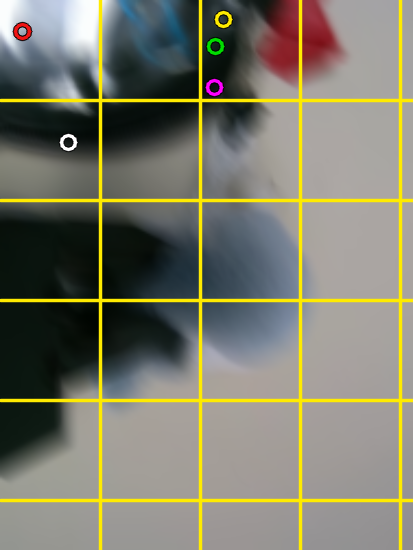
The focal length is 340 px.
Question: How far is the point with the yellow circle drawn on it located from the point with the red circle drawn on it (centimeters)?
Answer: 8.5

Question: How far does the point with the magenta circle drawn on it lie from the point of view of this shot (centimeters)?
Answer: 15.2

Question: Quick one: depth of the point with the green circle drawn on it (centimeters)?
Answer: 14.5

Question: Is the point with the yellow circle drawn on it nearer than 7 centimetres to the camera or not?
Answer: No.

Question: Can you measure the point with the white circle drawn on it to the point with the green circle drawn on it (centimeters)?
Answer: 7.8

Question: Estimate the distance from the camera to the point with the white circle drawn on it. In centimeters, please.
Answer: 15.4

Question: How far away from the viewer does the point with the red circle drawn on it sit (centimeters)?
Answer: 14.1

